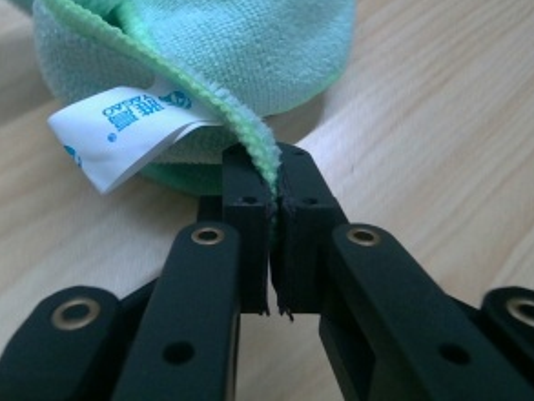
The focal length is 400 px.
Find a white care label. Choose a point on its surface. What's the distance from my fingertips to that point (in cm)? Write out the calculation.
Where the fingertips would meet: at (270, 208), depth: about 11.4 cm
White care label: at (117, 128), depth: about 9.9 cm
Forward = object depth - fingertip depth = 9.9 - 11.4 = -1.5 cm
Right of the fingertips: about -3.9 cm
Down from the fingertips: about -2.1 cm
Distance = sqrt(forward^2 + right^2 + down^2) = sqrt((-1.5)^2 + (-3.9)^2 + (-2.1)^2) = 4.7 cm
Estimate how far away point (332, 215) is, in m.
0.080
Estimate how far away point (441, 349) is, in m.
0.050
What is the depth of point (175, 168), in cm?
15.3
